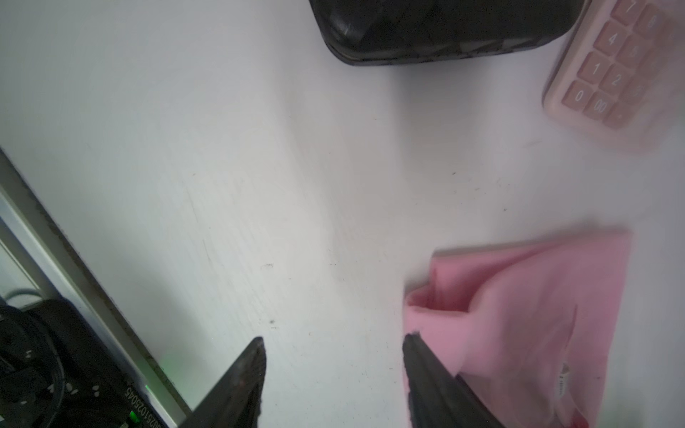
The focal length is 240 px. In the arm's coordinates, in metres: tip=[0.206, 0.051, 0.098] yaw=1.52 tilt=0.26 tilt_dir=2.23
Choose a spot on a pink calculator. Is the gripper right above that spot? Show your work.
Pink calculator: at (614, 91)
Going straight down, the gripper lands at: (315, 245)
Gap right in the image ≈ 0.219 m
Gap up in the image ≈ 0.102 m
Image right, in the arm's axes = (cos(yaw), sin(yaw)) = (cos(1.52), sin(1.52)) = (0.051, 0.999)
Image up, in the arm's axes = (-sin(yaw), cos(yaw)) = (-0.999, 0.051)
Move = gap right × image right + gap up × image up = 0.219 × (0.051, 0.999) + 0.102 × (-0.999, 0.051) = (-0.091, 0.224) m
Target = tip + move = (0.206, 0.051) + (-0.091, 0.224) = (0.115, 0.275) m
Distance to move = √((-0.091)² + 0.224²) = 0.242 m
Lined up (within 0.02 m)? 0.242 ≥ 0.02, so no
